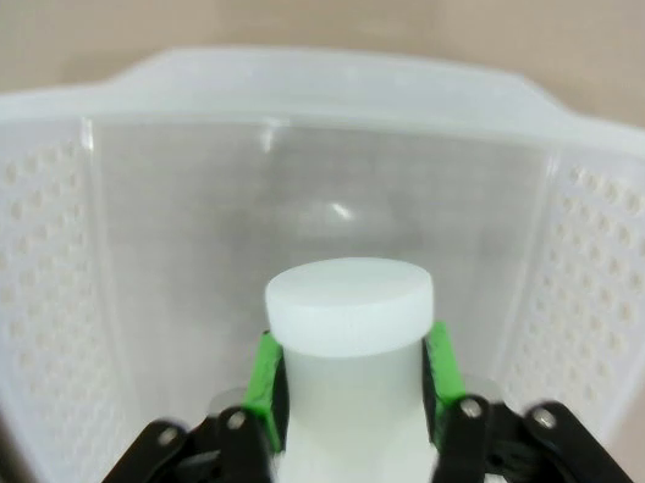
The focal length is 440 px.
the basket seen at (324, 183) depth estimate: 6.5in
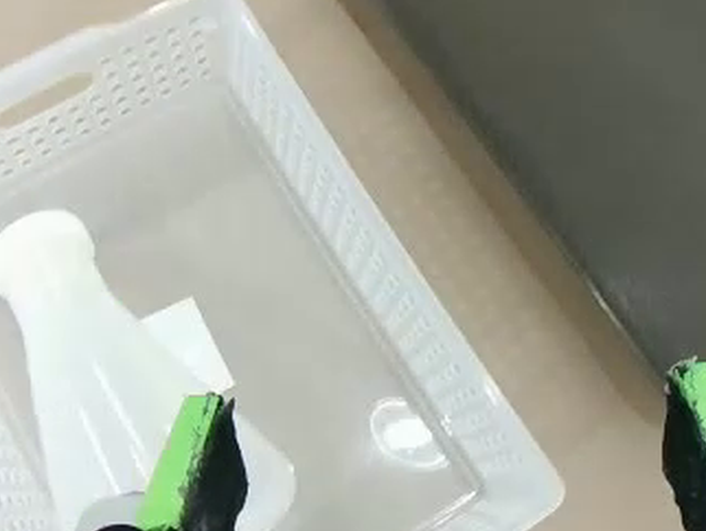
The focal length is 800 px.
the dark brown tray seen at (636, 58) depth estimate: 17.8in
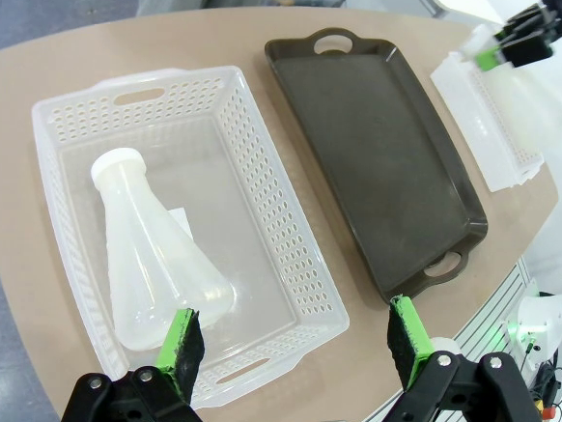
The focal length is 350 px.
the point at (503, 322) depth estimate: 28.6in
